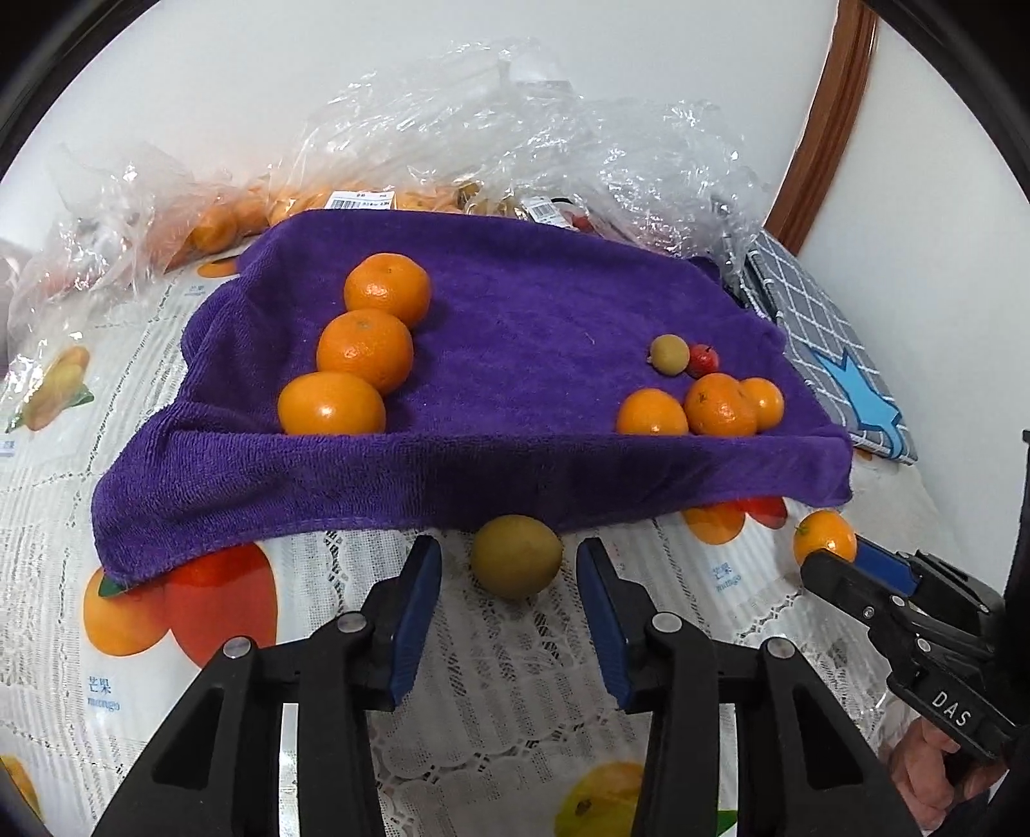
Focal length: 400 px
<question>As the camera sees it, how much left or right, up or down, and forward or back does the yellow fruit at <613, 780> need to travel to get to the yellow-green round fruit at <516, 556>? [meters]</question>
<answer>left: 0.030; up: 0.071; forward: 0.024</answer>
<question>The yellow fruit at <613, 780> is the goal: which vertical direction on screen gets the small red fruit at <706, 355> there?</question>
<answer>down</answer>
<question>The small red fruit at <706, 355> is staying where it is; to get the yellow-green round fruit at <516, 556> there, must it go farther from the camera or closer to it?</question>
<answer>farther</answer>
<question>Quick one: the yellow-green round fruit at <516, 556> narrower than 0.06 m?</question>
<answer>Yes</answer>
